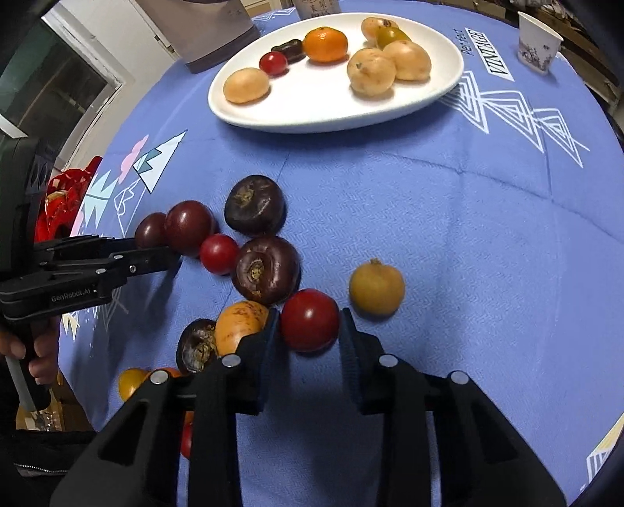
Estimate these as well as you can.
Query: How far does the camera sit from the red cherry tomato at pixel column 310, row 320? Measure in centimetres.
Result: around 11.2 centimetres
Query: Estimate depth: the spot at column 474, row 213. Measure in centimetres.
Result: around 12.3 centimetres
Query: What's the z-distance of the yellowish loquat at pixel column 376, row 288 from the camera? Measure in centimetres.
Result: around 10.9 centimetres
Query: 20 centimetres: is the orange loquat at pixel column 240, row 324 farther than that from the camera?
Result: no
